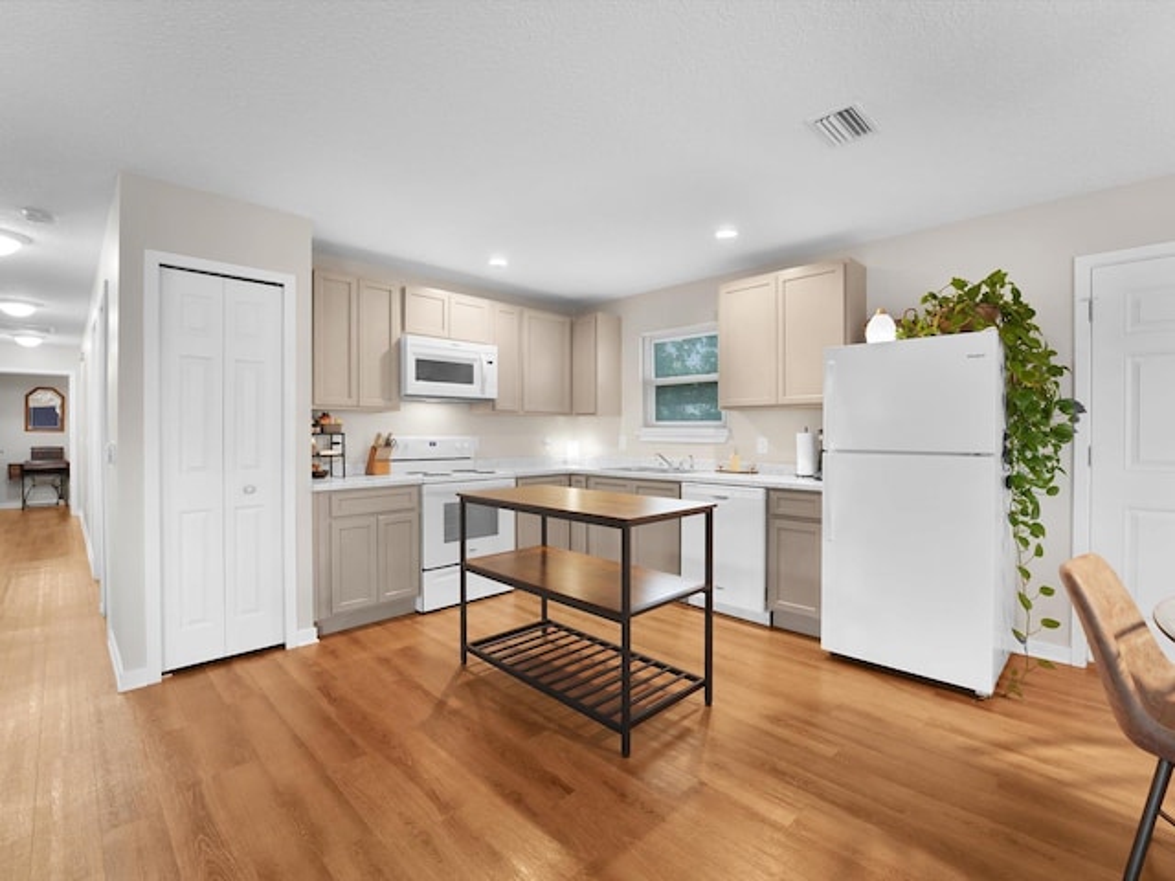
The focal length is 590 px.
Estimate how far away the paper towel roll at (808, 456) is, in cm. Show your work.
Edge pixels: (805, 428), (805, 477)
Physical size: about 31.4 cm
Size in pixels = 477 - 428 = 49 px
Distance = focal length * physical size / size in pixels = 590 * 31.4 / 49 = 378.1 cm
